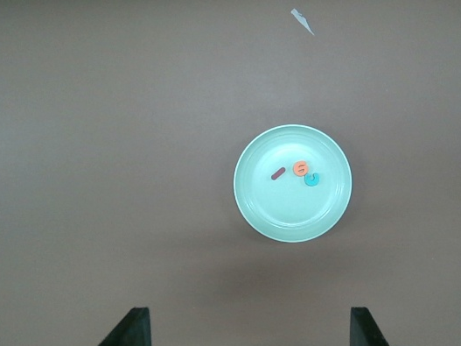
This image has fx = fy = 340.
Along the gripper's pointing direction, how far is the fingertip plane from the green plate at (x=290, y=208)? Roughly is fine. approximately 0.42 meters
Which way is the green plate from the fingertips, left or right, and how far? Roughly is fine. right by 0.04 meters
